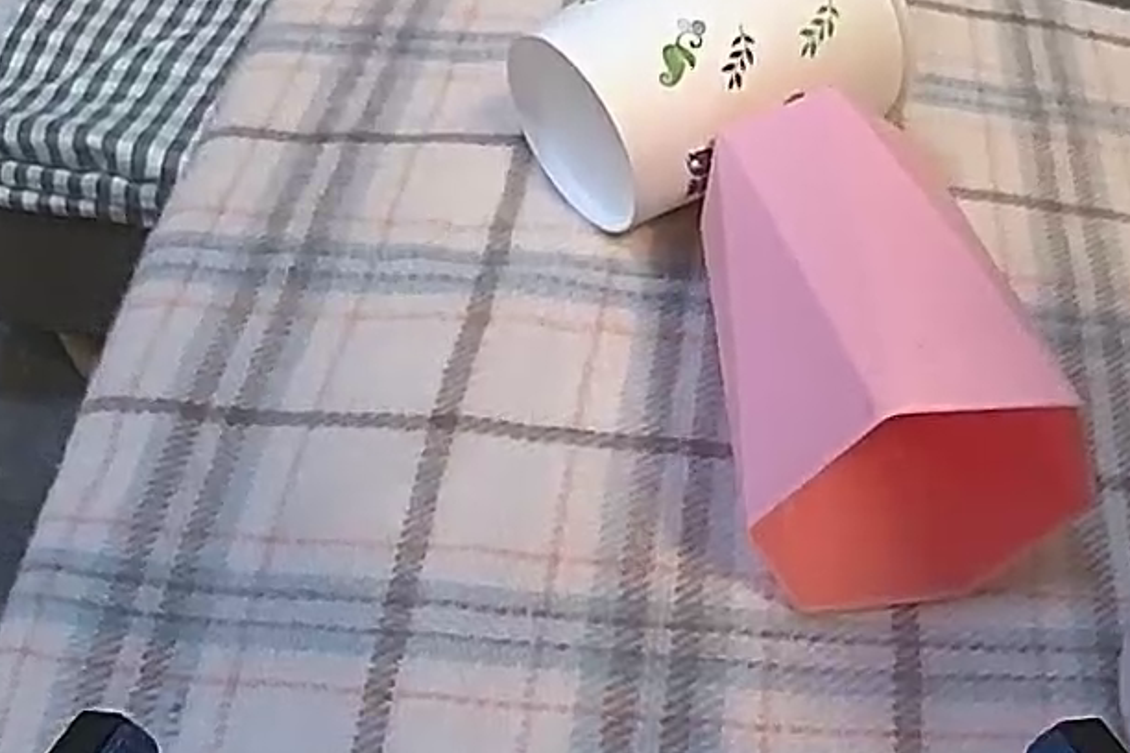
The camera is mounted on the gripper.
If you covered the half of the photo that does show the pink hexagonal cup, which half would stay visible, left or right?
left
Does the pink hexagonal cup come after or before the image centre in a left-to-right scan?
after
